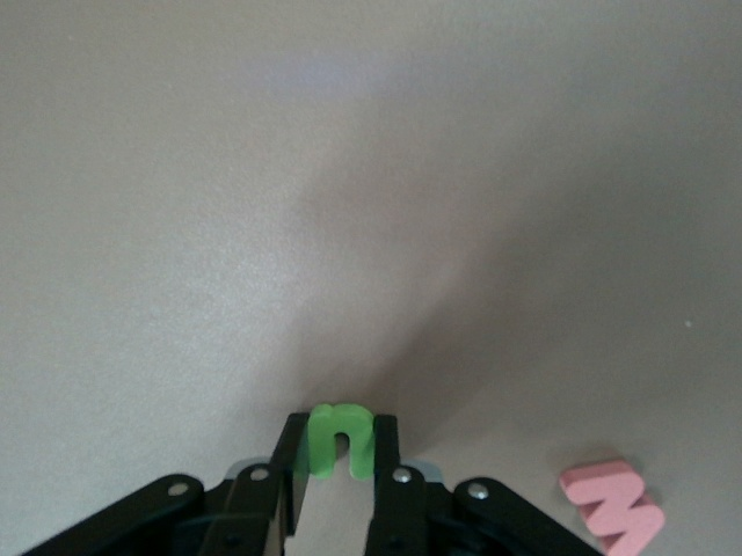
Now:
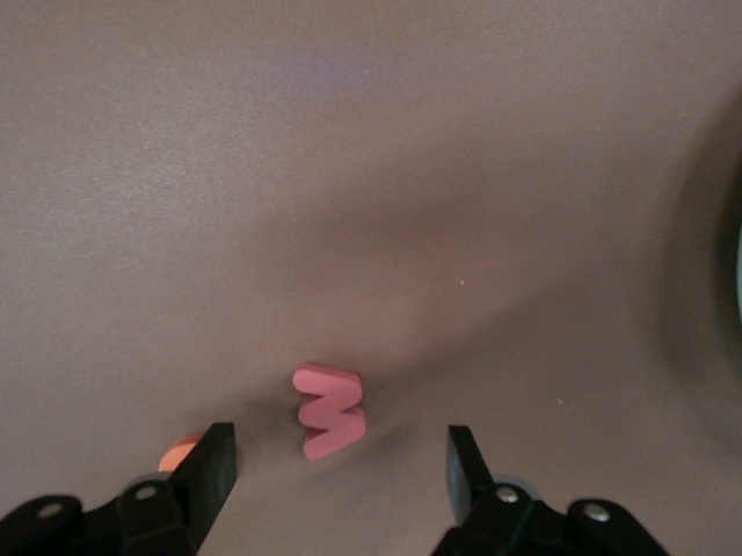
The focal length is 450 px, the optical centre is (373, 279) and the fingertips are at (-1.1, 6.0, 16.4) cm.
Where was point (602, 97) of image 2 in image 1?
out of view
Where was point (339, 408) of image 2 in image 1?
[625, 505]
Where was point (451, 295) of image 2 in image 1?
[681, 345]
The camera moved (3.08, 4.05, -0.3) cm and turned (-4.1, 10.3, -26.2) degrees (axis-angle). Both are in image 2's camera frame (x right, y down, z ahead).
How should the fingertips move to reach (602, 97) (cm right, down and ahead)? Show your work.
Match in image 1: out of view, so can't triangulate
Estimated depth ≈ 15.8 cm
Right of the camera = (x − centre x) × depth ÷ focal length = (602 − 373) × 15.8 ÷ 450 = 8.0 cm
Down from the camera = (y − centre y) × depth ÷ focal length = (97 − 279) × 15.8 ÷ 450 = -6.4 cm
Offset = (right, down, depth) − fingertips = (8.0, -6.4, 15.8) − (-1.1, 6.0, 16.4) = (9.1, -12.4, -0.6) cm
Between the fingers? no
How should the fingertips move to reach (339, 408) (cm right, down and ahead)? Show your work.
Match in image 1: (625, 505)
Lens distortion: small
Without the rotation = (625, 505) rotated by (4.1, -10.3, 26.2) degrees = (420, 517)
Disparity in y = 517 − 408 = 109 px
Pixels from centre = 517 − 279 = 238 px
Depth = (focal length × move down − pixels from centre × move ahead) ÷ disparity = (450 × 4.05 − 238 × (-0.3)) ÷ 109 = (1822.5 − (-71.4)) ÷ 109 = 1893.9 ÷ 109 = 17.4 cm
Right of the camera = (x − centre x) × depth ÷ focal length = (339 − 373) × 17.4 ÷ 450 = -1.3 cm
Down from the camera = (y − centre y) × depth ÷ focal length = (408 − 279) × 17.4 ÷ 450 = 5.0 cm
Offset = (right, down, depth) − fingertips = (-1.3, 5.0, 17.4) − (-1.1, 6.0, 16.4) = (-0.2, -1.0, 1.0) cm
Between the fingers? maybe
